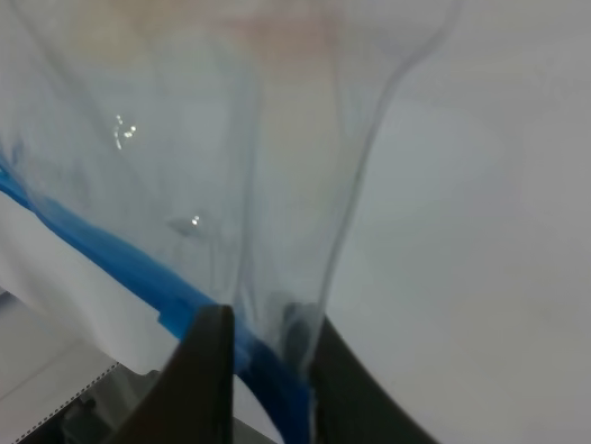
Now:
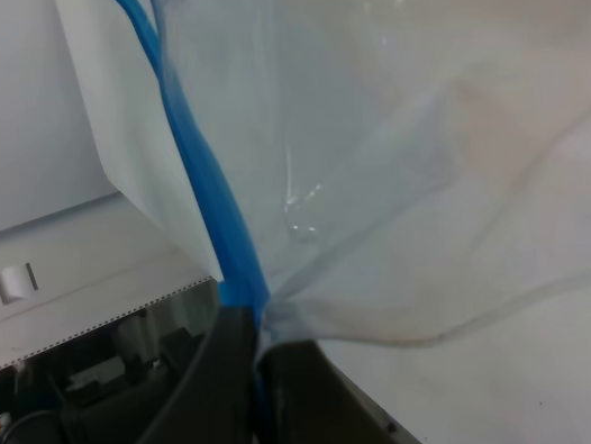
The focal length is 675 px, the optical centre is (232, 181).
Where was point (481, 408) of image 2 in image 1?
hidden
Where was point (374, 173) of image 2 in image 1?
[180, 224]
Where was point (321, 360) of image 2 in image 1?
on the gripper
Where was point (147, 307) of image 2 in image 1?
[80, 395]
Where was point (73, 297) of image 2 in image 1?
out of view
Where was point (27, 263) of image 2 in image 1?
out of view
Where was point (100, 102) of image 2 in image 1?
out of view
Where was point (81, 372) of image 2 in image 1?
out of view
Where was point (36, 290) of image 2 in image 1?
out of view
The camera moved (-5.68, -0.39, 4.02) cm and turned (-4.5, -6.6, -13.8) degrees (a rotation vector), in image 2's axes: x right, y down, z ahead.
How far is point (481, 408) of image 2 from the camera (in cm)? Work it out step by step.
Same point in image 1: hidden, so can't triangulate
Depth by eye ≈ 31.3 cm
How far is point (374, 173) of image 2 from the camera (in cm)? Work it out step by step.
Same point in image 1: (180, 224)
Lens distortion: small
With the camera's turn undone = (180, 224) rotated by (4.5, 6.6, 13.8) degrees = (255, 167)
Parallax in x = 255 - 374 = -119 px
Pixels from centre = 255 - 232 = 23 px
Depth = (focal length × move right - pixels from centre × move ahead) / parallax = (675 × (-5.68) - 23 × 4.02) / (-119) = (-3834 - 92.46) / (-119) = -3926.46 / (-119) = 33.0 cm
